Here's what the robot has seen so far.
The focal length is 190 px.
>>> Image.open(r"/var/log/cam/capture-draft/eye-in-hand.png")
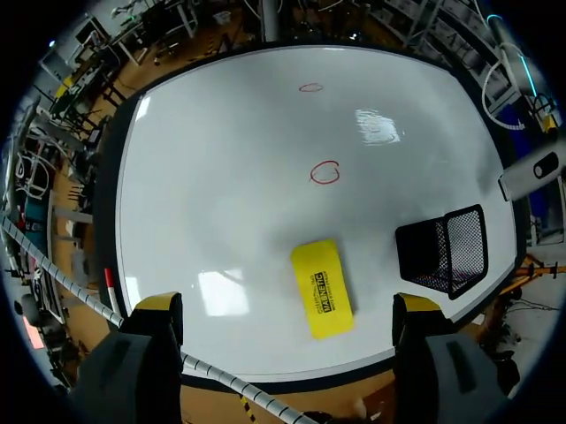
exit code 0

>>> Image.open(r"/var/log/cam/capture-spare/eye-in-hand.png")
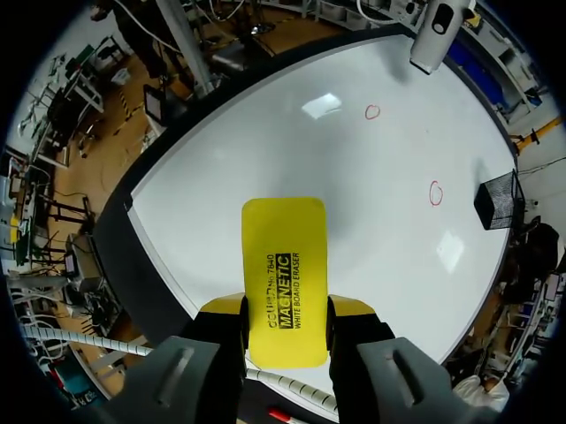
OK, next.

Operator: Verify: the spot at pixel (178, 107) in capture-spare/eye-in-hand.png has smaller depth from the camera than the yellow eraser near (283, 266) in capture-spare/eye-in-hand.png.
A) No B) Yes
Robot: A
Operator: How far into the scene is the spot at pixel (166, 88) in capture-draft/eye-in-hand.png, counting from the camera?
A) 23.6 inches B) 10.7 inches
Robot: B
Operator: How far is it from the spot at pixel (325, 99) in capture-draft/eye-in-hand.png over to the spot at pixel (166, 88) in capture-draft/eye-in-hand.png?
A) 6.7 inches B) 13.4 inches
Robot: B
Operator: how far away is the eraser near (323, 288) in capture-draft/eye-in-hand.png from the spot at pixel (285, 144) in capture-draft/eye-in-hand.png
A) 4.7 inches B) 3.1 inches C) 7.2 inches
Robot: C
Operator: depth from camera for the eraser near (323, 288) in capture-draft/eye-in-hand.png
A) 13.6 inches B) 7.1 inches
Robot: B
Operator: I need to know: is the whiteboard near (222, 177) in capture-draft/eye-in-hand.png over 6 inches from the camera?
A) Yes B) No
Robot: A
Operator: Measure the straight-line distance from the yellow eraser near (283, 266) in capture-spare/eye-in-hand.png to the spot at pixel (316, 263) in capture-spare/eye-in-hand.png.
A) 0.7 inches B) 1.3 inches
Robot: A
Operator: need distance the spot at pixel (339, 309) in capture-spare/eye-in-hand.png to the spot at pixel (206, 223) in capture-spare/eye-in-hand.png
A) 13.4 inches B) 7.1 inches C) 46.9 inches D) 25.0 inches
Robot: B
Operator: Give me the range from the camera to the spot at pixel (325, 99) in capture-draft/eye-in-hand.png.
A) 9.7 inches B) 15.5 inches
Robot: A
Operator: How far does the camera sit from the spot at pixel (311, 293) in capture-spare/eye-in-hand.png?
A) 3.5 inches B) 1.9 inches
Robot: A
